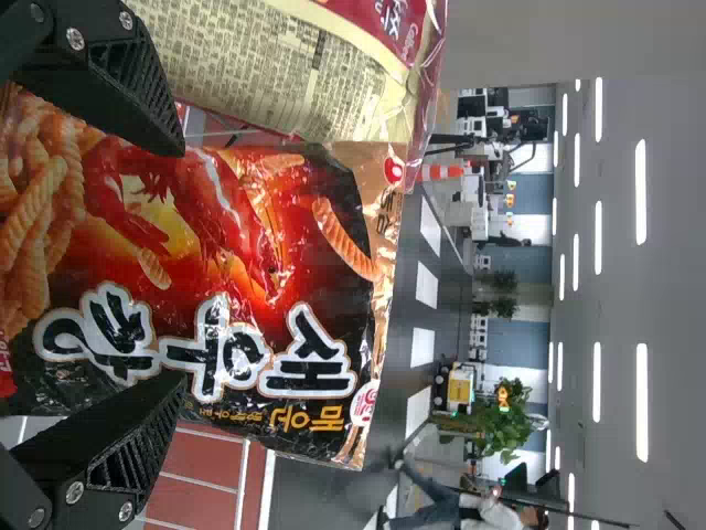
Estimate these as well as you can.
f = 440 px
In this picture, how far from the camera is the point at (122, 313)?
a. 7.0 inches
b. 26.3 inches
c. 50.9 inches
d. 13.5 inches
Answer: a
How far into the scene is the point at (108, 265), counting from the camera?
a. 14.5 inches
b. 7.0 inches
Answer: b
Between the point at (425, 416) and the point at (41, 388), which is at greater depth?
a. the point at (41, 388)
b. the point at (425, 416)
Answer: b
How far away from the viewer does the point at (244, 321) sit?
a. 3.2 inches
b. 4.9 inches
c. 7.5 inches
d. 2.1 inches
Answer: c
How far back from the lens is the point at (203, 373)?
a. 7.3 inches
b. 13.5 inches
Answer: a
What's the depth of the point at (233, 336) in this frame?
a. 7.4 inches
b. 4.0 inches
c. 13.6 inches
d. 24.9 inches
Answer: a
How far apart, point to point, are the point at (244, 321) and the point at (41, 388)?
a. 0.8 inches
b. 3.5 inches
c. 1.6 inches
Answer: b
